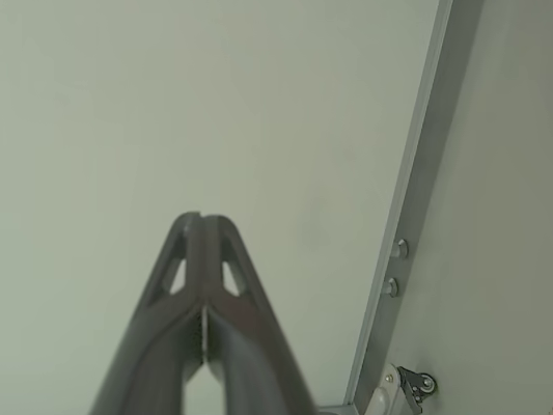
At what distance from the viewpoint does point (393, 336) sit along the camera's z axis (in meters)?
1.014

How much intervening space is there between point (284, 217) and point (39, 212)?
381 millimetres

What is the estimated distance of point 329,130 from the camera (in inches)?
30.04

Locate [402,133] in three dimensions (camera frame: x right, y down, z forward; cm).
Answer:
(18.4, -11.0, 79.0)

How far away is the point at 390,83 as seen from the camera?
29.41 inches

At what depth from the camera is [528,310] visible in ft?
2.247

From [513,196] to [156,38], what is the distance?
1.657 ft

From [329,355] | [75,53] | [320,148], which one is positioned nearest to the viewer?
[75,53]

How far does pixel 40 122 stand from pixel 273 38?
1.116 ft

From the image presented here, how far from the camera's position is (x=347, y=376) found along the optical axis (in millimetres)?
1033

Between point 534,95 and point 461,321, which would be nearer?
point 534,95

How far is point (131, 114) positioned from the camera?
68.5cm

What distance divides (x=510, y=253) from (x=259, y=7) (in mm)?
455

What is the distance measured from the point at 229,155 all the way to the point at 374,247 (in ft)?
0.994

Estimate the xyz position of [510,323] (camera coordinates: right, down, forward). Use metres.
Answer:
(0.298, 0.149, 0.714)

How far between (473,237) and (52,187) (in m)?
0.619

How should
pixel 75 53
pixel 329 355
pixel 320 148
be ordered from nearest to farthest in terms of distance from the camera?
pixel 75 53 → pixel 320 148 → pixel 329 355

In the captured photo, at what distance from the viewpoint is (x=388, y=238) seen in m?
0.879

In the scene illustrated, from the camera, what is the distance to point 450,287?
0.840 m

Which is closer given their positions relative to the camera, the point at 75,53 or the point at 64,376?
the point at 75,53

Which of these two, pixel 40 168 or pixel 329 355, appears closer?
pixel 40 168

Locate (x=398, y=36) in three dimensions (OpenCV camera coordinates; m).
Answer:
(0.165, -0.232, 0.716)

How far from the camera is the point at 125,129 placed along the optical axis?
2.271 feet
